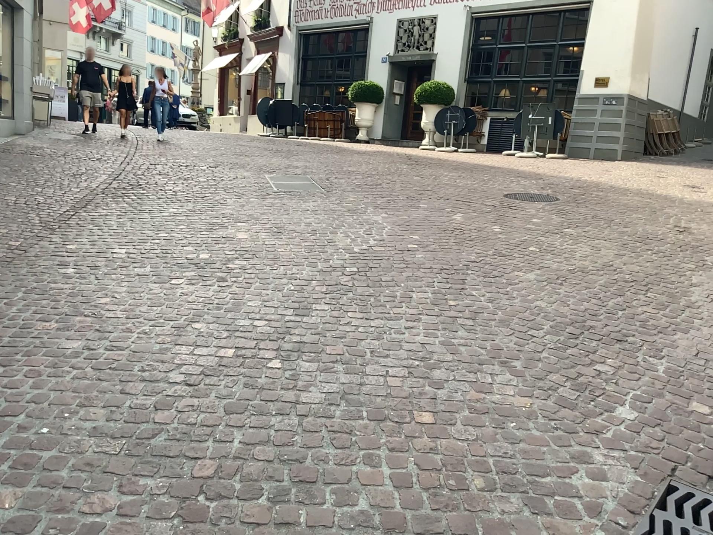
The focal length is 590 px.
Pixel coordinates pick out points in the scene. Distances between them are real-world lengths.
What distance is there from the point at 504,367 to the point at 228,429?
1478 millimetres

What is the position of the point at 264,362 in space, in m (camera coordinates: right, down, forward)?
(-0.43, 0.48, 3.00)

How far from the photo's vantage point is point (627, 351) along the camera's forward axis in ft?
11.0

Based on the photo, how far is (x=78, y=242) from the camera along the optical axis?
4992 millimetres

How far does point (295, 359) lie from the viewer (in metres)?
3.05

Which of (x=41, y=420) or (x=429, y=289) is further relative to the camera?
(x=429, y=289)

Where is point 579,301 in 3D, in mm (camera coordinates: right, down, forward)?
(1609, 233, 4184)

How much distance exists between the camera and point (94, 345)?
3.09 meters

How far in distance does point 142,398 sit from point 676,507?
84.6 inches

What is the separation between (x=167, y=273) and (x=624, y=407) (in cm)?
309

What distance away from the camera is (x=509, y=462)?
228 centimetres

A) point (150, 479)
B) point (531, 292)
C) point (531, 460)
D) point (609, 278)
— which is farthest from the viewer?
point (609, 278)

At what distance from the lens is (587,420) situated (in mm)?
2621

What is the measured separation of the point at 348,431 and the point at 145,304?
1.86 meters

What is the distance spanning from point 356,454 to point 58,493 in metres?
1.04

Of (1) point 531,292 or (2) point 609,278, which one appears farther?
(2) point 609,278

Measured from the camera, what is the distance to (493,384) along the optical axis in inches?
114

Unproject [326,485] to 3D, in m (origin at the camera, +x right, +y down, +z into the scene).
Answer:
(-0.09, 0.76, 2.08)

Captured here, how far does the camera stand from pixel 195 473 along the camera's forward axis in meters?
2.10

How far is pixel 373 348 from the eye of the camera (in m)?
3.25

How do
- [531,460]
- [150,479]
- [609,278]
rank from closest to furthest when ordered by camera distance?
[150,479], [531,460], [609,278]

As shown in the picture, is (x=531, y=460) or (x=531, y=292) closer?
(x=531, y=460)

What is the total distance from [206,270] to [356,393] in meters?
2.09
